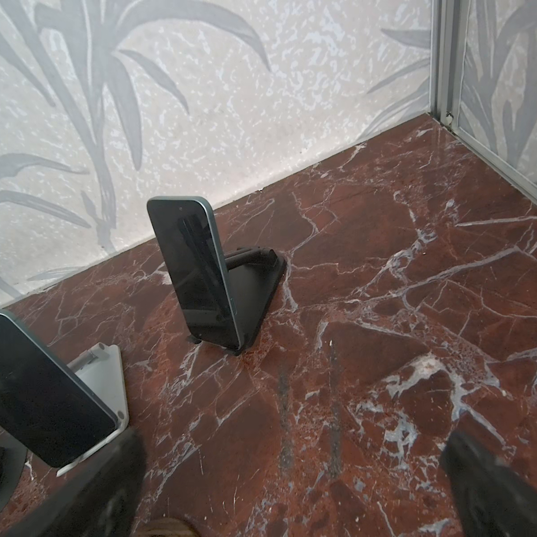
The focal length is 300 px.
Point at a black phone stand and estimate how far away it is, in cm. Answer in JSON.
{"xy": [255, 265], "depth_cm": 38.1}
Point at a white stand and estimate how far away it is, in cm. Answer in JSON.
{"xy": [97, 366], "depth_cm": 36.7}
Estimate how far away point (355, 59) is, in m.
0.428
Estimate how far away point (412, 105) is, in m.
0.486
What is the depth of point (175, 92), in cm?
40.9
